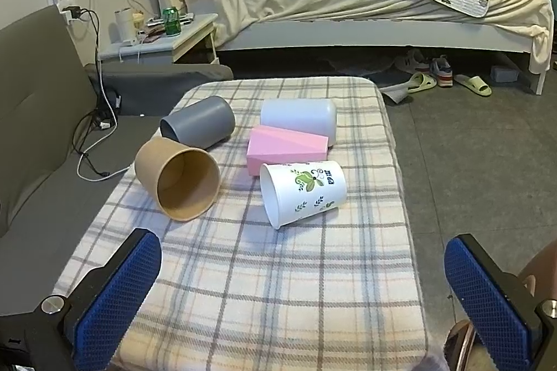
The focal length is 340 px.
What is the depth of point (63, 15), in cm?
92.6
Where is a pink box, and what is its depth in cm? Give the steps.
Pixel: (272, 146)
Edges: (247, 149), (326, 158)
Span in pixels = sqrt((326 - 247)^2 + (158 - 149)^2) = 80 px
Real span ≈ 9.7 cm
Distance from the camera = focal length * real span / span in pixels = 340 * 9.7 / 80 = 41.2 cm
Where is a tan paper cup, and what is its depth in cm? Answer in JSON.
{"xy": [180, 176], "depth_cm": 44.7}
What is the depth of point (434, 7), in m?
1.496
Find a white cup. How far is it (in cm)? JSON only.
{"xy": [297, 191], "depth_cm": 34.3}
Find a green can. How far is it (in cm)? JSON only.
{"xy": [170, 14], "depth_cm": 122.5}
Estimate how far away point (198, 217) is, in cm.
39.3
